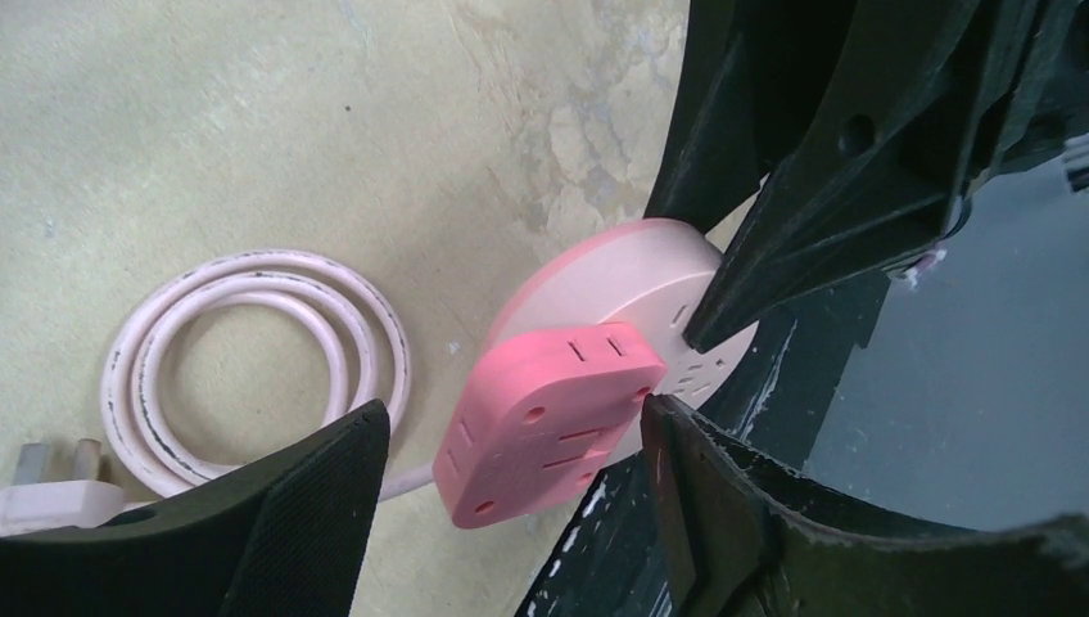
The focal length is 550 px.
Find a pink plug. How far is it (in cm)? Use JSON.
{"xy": [561, 384], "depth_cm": 12.9}
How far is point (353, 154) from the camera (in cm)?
24.7
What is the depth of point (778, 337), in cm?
34.1
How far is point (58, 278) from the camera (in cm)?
19.3
